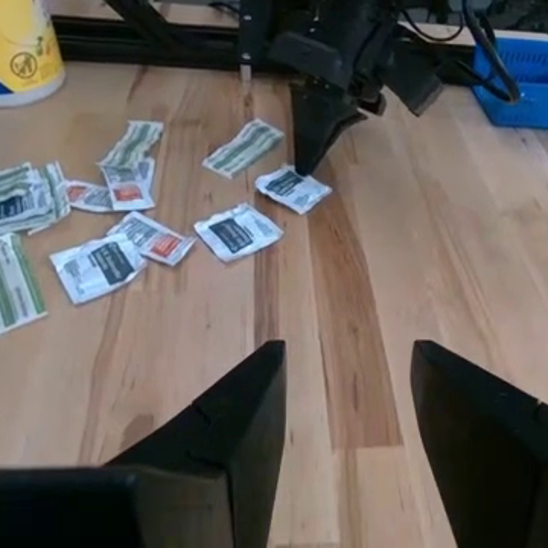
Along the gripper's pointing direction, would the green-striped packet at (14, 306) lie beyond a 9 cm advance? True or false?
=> true
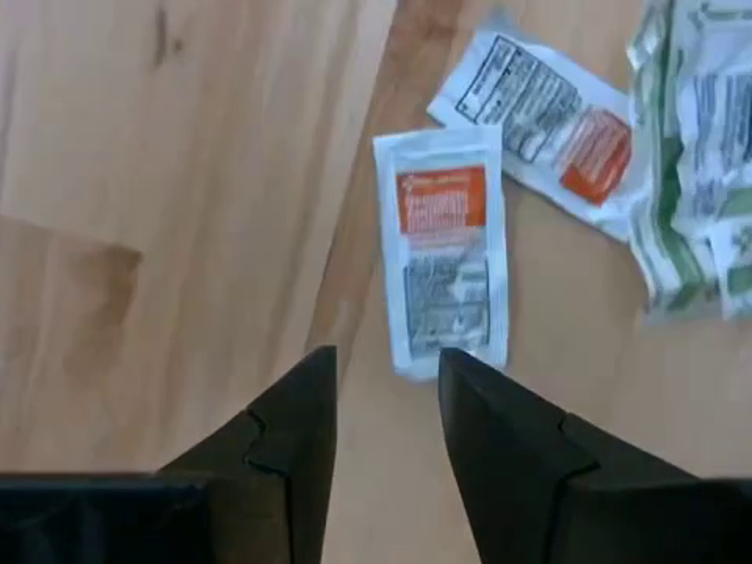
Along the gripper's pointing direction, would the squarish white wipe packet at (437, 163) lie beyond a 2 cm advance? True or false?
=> true
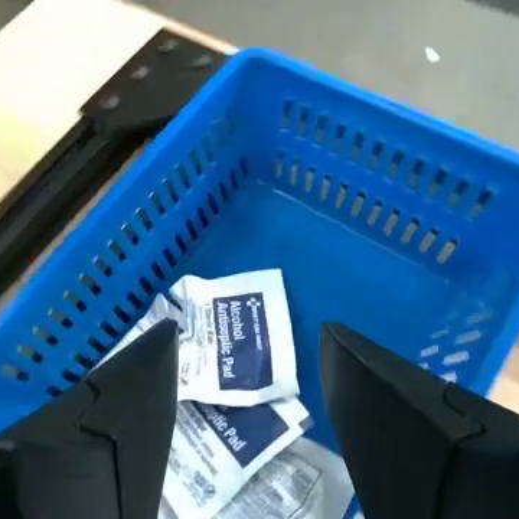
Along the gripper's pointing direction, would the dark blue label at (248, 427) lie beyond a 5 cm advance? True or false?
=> false
